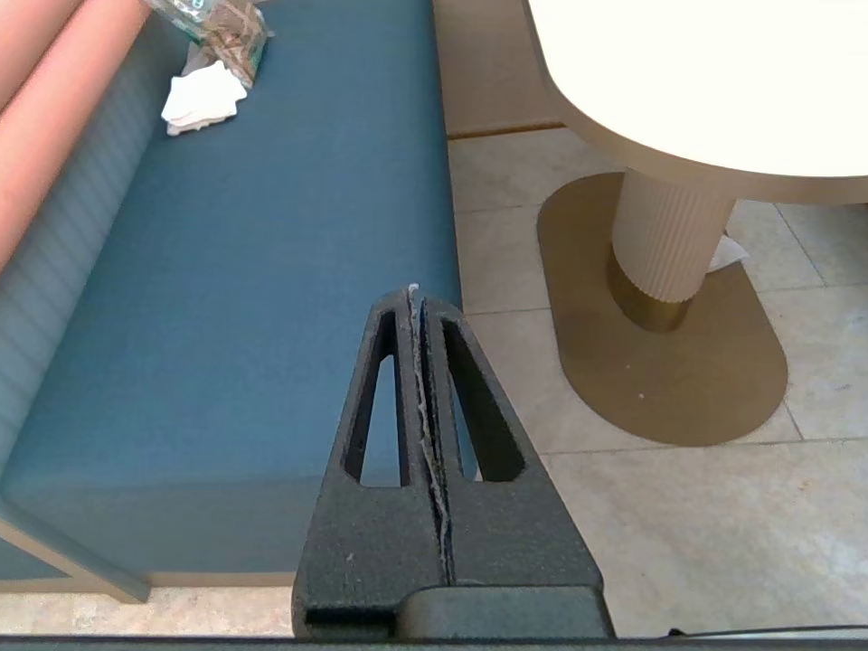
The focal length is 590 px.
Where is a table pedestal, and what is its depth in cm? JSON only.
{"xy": [667, 342], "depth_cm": 110.7}
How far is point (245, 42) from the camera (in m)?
1.111
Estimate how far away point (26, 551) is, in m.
0.816
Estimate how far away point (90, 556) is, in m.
0.868
